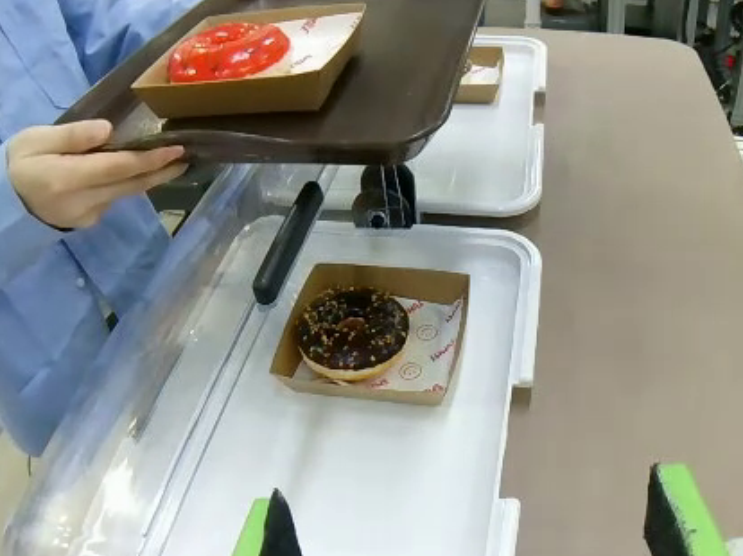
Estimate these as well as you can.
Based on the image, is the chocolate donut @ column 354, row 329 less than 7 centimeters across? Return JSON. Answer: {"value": false}
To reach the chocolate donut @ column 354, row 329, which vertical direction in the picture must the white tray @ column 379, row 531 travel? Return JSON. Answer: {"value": "up"}
